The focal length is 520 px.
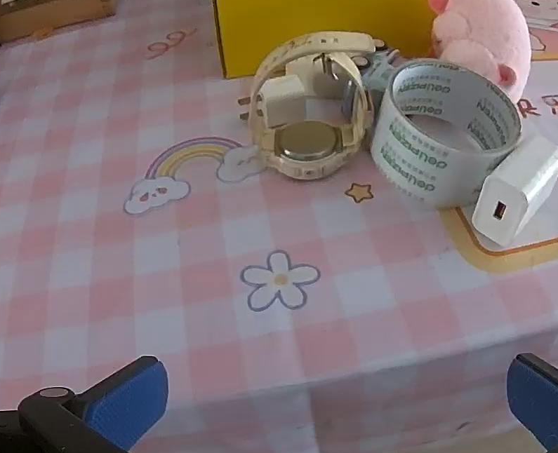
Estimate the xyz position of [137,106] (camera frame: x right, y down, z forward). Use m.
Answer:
(-0.109, -0.090, 0.383)

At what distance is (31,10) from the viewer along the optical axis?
1.556ft

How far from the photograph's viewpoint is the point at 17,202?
1.061 ft

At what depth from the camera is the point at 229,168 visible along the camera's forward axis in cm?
32.6

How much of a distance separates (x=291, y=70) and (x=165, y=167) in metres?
0.110

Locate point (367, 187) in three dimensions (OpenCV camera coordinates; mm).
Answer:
(52, -23, 306)

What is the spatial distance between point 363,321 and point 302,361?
0.035m

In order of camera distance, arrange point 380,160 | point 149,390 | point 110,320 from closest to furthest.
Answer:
point 149,390
point 110,320
point 380,160

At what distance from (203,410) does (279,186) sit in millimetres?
142

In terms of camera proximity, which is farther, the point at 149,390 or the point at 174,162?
the point at 174,162

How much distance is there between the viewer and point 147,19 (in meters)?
0.493

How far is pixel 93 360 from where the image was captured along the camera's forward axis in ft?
0.794

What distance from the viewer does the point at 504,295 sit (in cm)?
24.7

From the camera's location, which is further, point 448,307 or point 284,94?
point 284,94

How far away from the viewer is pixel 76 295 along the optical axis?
26.9 centimetres

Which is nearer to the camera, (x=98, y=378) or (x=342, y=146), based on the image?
(x=98, y=378)

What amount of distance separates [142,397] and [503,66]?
29.0 cm

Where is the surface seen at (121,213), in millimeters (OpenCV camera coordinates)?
(-96, -8, 308)

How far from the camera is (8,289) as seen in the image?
0.904 ft

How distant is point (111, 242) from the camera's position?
0.293 m

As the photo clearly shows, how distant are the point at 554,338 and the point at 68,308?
25.5 cm

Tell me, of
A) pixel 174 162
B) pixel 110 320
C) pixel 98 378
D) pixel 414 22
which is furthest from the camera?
pixel 414 22

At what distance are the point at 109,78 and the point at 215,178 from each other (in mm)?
172
